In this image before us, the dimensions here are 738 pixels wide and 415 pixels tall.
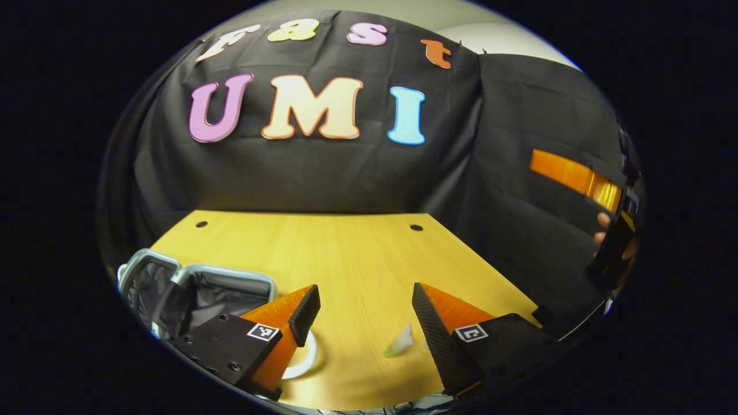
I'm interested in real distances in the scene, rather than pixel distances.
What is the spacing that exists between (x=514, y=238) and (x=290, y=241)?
95.9cm

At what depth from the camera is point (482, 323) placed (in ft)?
0.210

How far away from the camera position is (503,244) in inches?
27.84

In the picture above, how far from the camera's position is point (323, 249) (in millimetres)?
482

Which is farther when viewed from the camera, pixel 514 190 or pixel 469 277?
pixel 514 190

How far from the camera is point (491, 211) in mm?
719

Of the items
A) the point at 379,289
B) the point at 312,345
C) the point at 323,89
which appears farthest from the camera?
the point at 323,89

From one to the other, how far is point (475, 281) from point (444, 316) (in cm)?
41.6

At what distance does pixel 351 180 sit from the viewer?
0.685 metres

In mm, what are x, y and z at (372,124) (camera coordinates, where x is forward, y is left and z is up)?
(605, -13, 362)

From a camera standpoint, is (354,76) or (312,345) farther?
(354,76)

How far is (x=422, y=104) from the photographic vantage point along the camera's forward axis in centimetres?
61.7

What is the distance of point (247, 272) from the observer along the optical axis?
0.262 meters

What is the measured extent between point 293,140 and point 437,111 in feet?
1.966

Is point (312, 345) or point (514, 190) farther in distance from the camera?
point (514, 190)

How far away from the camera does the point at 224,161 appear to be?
0.508 metres

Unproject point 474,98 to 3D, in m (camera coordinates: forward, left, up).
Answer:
(0.656, -0.537, 0.658)

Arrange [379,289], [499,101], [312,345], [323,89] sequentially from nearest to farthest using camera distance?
[312,345] < [379,289] < [323,89] < [499,101]

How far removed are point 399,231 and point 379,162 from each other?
30.6 centimetres

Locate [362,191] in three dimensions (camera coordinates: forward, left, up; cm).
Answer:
(71.9, 2.5, 9.4)

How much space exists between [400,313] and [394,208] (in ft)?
1.805

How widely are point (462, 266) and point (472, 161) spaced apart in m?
0.602

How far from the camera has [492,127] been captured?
0.680 metres
